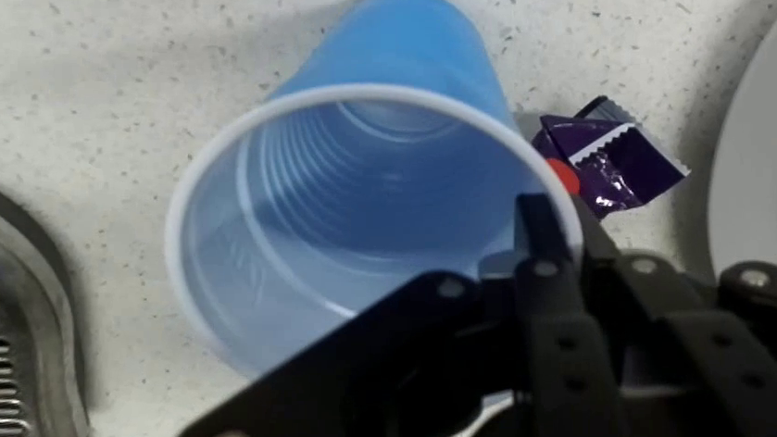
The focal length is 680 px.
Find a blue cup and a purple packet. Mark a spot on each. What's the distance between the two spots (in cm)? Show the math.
Blue cup: pixel (353, 187), depth ≈ 21.8 cm
Purple packet: pixel (612, 164), depth ≈ 23.6 cm
Difference across the image ≈ 8.9 cm
Depth difference = 23.6 − 21.8 = 1.8 cm
Total distance = √(difference across the image² + depth difference²) = √(8.9² + 1.8²) = 9.1 cm
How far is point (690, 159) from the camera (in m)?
0.267
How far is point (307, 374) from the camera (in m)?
0.098
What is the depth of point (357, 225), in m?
0.209
